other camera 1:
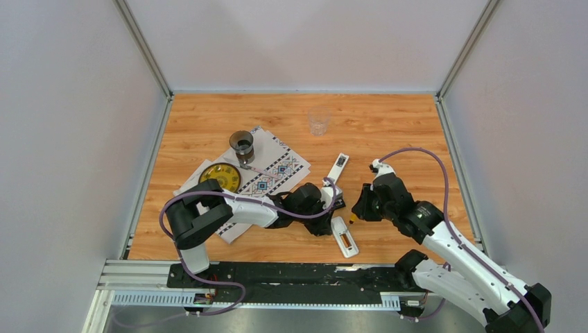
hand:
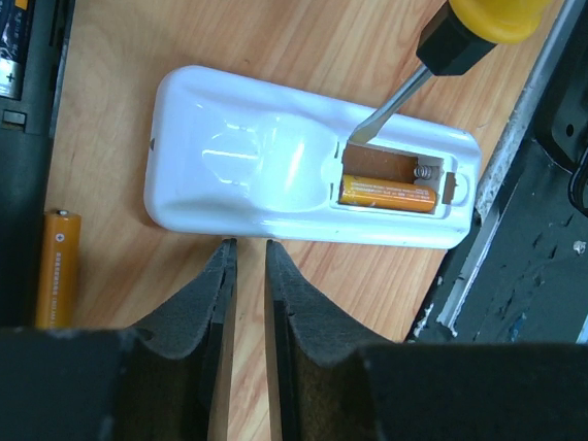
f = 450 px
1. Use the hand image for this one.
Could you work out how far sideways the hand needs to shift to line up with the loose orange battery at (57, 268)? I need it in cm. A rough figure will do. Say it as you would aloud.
left: five centimetres
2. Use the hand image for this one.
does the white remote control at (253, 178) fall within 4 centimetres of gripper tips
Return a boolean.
true
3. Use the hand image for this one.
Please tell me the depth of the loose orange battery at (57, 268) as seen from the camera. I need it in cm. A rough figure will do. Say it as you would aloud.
twelve centimetres
